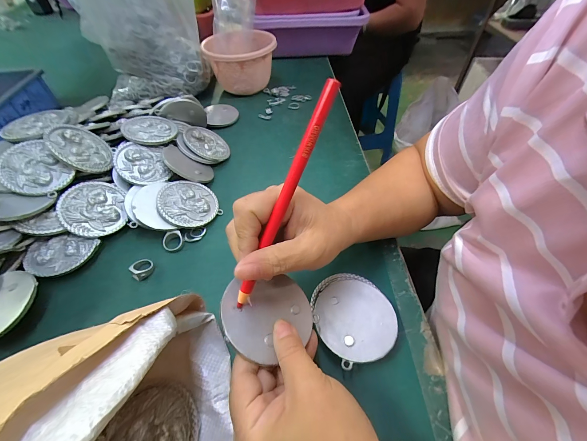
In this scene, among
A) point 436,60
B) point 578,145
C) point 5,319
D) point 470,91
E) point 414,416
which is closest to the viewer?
point 578,145

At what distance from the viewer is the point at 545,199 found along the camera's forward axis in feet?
0.51

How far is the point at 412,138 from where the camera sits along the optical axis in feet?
3.21

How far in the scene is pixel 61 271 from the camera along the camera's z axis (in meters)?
0.29

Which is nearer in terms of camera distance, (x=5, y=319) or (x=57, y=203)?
(x=5, y=319)

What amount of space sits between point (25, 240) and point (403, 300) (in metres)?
0.43

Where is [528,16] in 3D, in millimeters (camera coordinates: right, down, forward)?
(897, -778, 1003)

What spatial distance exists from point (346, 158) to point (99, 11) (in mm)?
480

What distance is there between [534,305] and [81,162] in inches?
18.09

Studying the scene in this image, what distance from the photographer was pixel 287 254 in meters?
0.18

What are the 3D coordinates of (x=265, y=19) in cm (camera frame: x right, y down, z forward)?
(-6.0, -43.2, 56.6)

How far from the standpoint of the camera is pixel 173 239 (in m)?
0.33

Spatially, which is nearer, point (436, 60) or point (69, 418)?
point (69, 418)

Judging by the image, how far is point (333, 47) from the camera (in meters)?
0.61

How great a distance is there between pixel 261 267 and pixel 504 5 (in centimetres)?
153.8

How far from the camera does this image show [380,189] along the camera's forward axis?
0.28 metres

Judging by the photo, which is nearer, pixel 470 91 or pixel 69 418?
pixel 69 418

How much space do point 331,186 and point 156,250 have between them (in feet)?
0.81

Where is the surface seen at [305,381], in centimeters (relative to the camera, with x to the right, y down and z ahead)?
(0.7, 9.5, 15.5)

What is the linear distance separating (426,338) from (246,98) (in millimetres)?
529

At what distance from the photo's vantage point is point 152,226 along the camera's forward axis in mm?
316

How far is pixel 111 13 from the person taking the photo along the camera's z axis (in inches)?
17.83

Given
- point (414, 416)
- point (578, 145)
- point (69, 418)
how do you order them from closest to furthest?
point (69, 418)
point (578, 145)
point (414, 416)
